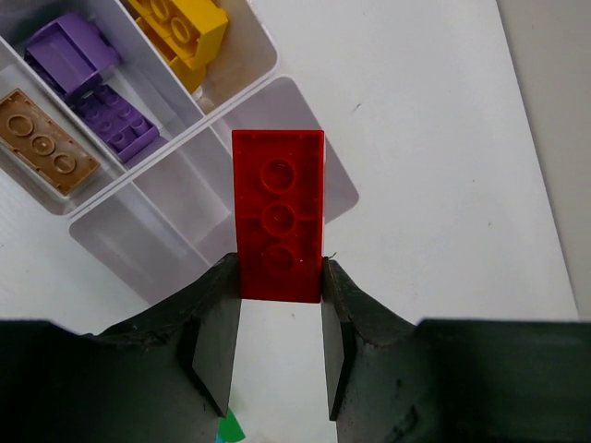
How far would I have to move to get from the spot at pixel (441, 89) to the white organiser tray at (118, 235) in a straight line?
[1] 39.4 cm
[2] 19.0 cm
[1]
How far would I have to move to get from the flat red studded lego at (277, 212) to the orange lego at (42, 138) in a straight line?
[1] 9.3 cm
[2] 19.4 cm
[2]
How far would I have to move to get from the spot at pixel (251, 221) to the spot at pixel (146, 223) in a straight line?
[1] 19.1 cm
[2] 9.8 cm
[1]
How far would I have to move to get from the spot at pixel (546, 284) to the spot at pixel (293, 270) in a straight line?
[1] 37.7 cm
[2] 69.3 cm
[3] 20.5 cm
[2]
How far would I have to move to get from the spot at pixel (320, 142) to the spot at pixel (457, 182) in a straight line?
[1] 41.4 cm
[2] 64.2 cm
[1]
Estimate depth: the flat red studded lego at (277, 212).
[1] 13.4 cm
[2] 8.5 cm
[3] 5.5 cm
[1]
